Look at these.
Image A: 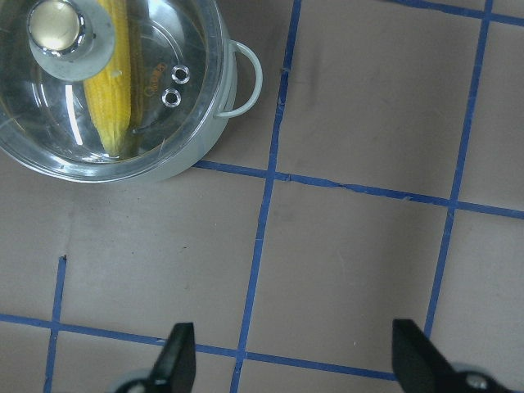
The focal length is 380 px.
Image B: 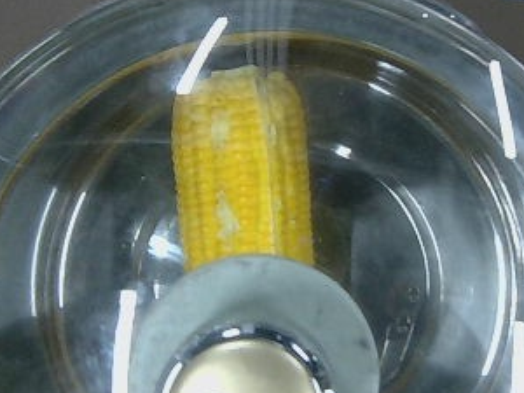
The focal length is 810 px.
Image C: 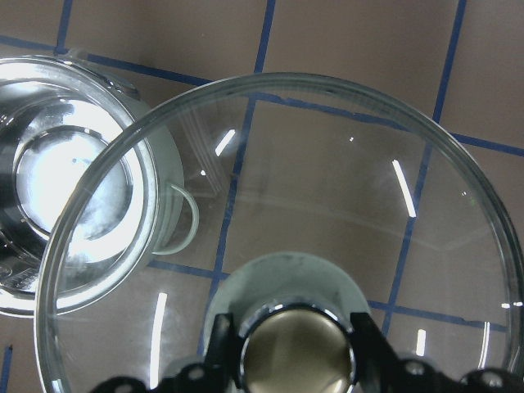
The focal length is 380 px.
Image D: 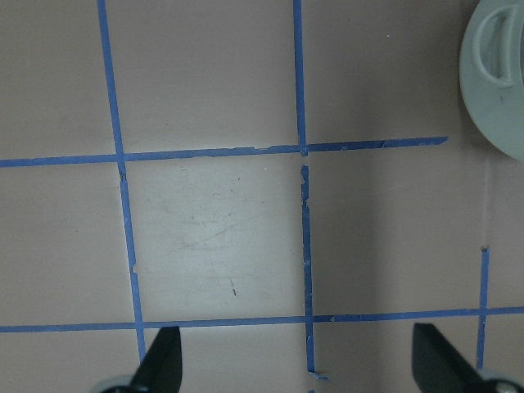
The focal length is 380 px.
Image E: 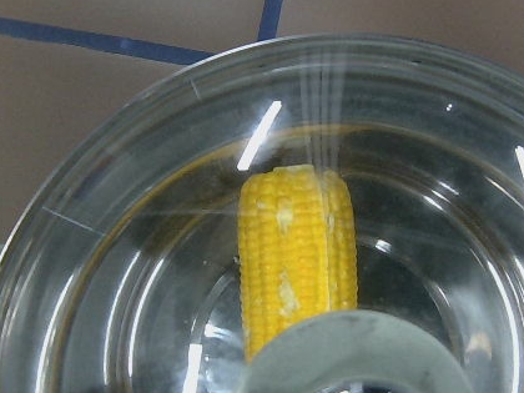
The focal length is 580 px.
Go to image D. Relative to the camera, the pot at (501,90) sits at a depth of 370 millimeters.
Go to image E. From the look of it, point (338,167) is 236 millimeters from the camera.
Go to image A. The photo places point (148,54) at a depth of 433 millimeters.
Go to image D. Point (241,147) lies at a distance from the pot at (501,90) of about 290 millimeters.
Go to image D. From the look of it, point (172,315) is 532 millimeters from the camera.
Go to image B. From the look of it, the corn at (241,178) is 295 millimeters from the camera.
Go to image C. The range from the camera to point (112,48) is 460 millimeters.
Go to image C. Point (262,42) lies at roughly 467 millimeters from the camera.
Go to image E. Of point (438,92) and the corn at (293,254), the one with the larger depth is the corn at (293,254).
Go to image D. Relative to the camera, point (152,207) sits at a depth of 505 millimeters.
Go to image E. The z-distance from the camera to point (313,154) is 227 millimeters.
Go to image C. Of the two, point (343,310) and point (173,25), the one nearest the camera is point (343,310).
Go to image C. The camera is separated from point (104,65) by 461 millimeters.
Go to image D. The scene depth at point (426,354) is 133 millimeters.
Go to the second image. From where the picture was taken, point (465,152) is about 310 millimeters away.
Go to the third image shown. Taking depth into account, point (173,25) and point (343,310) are 423 millimeters apart.
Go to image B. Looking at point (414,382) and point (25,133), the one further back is point (414,382).
